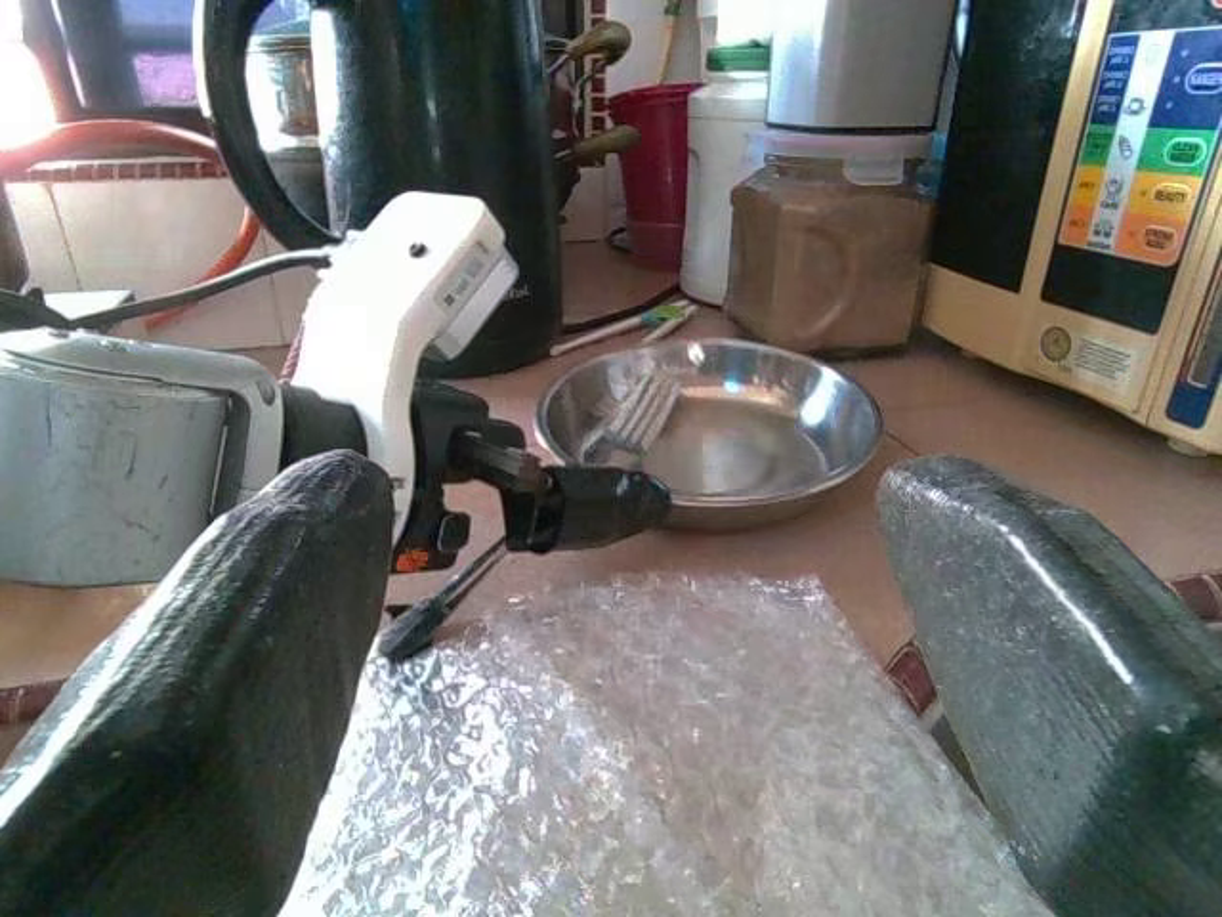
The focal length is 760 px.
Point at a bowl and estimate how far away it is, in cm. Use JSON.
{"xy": [766, 428], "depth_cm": 39.9}
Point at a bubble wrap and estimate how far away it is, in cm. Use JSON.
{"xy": [638, 746], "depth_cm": 19.5}
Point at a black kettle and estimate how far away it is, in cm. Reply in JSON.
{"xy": [430, 86], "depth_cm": 45.1}
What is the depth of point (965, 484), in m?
0.08
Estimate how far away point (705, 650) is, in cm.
22.7
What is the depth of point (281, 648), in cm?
6.5
